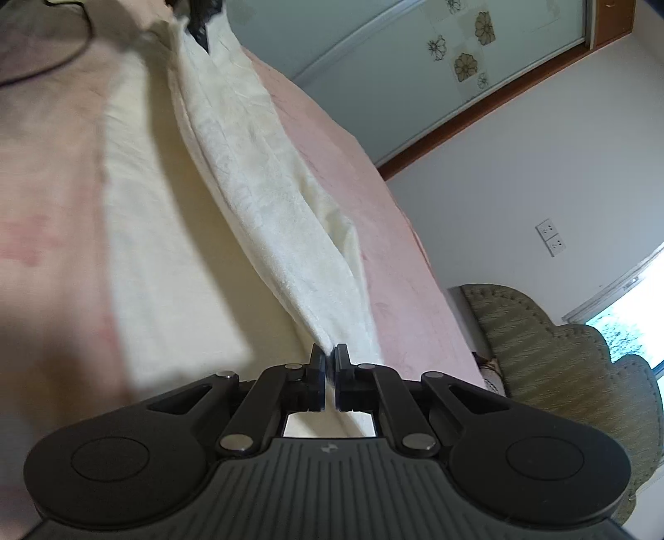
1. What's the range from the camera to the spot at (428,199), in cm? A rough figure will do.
Looking through the camera, the spot at (428,199) is about 157 cm away.
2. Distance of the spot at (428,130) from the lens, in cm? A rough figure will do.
The distance from the camera to the spot at (428,130) comes out to 148 cm.
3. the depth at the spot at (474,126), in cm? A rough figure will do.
Along the camera's viewing axis, the spot at (474,126) is 143 cm out.
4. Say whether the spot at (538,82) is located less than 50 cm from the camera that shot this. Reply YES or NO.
NO
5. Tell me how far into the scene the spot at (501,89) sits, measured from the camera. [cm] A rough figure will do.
In this image, the depth of the spot at (501,89) is roughly 128 cm.
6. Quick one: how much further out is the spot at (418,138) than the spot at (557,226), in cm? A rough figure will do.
The spot at (418,138) is more remote from the camera than the spot at (557,226) by 32 cm.
